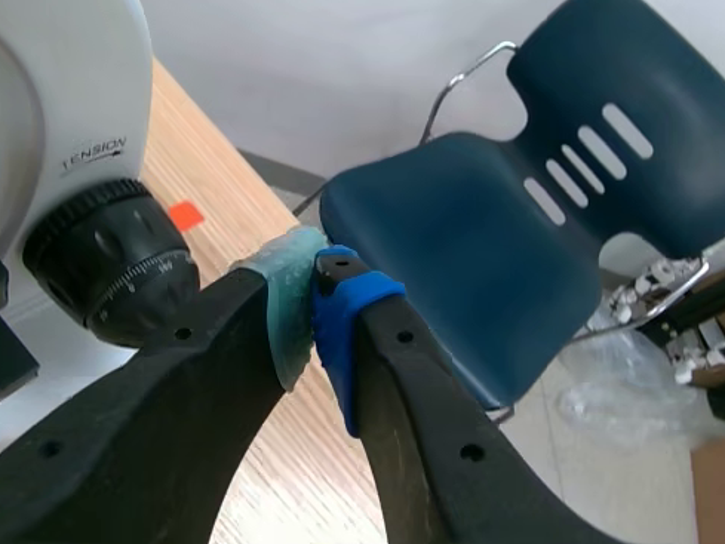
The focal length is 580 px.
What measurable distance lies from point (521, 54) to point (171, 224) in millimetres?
880

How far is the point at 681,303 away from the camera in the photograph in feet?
5.194

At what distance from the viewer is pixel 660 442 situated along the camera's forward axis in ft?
5.366

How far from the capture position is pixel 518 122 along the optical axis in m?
1.181

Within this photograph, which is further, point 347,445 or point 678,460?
point 678,460

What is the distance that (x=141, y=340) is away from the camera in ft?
0.723

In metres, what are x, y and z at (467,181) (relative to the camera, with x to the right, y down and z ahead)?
(0.196, -0.168, 1.074)

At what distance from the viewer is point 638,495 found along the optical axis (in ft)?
4.946

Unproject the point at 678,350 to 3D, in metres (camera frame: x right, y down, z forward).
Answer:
(0.899, 0.224, 1.640)

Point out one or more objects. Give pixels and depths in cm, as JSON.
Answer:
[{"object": "dark blue chair", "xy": [549, 214], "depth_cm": 113.4}]

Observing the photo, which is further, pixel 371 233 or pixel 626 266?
pixel 626 266

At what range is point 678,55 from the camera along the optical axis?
2.909ft

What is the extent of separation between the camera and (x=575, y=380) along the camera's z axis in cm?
159.4

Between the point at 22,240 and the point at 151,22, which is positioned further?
the point at 151,22

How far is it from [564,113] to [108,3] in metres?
0.965

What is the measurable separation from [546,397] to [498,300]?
0.704m

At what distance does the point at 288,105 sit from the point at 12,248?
3.509 ft

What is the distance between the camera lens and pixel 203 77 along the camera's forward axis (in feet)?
3.823
